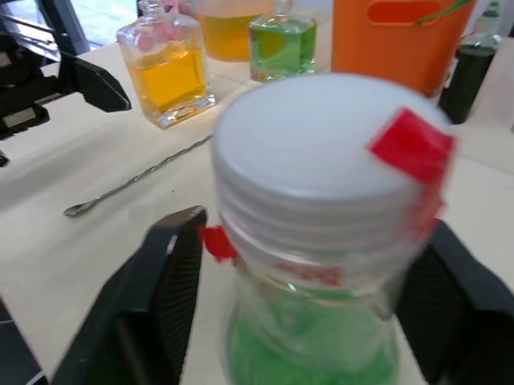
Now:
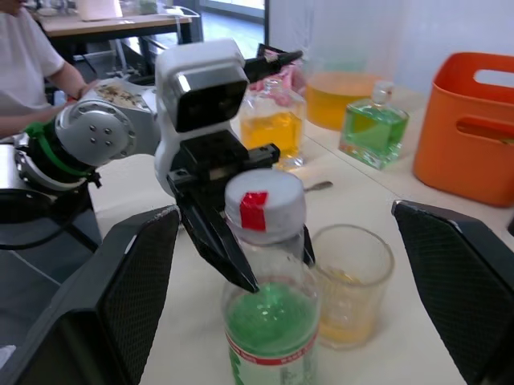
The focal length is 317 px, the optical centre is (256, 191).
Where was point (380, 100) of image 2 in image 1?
[282, 10]
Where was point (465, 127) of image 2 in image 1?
[376, 15]
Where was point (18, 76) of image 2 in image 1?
out of view
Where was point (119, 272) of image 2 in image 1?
on the gripper
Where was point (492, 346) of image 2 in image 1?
on the gripper
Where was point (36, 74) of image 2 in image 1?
out of view
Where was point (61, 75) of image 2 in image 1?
out of view
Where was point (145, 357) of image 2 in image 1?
on the gripper
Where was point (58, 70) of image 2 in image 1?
out of view
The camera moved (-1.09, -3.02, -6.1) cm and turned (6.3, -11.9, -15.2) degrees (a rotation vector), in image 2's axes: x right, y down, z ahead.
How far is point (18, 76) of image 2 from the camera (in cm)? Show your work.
Same point in image 1: out of view, so can't triangulate
Depth ≈ 95.0 cm
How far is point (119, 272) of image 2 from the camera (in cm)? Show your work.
Same point in image 1: it moves with the camera, so can't triangulate
Depth ≈ 6.2 cm
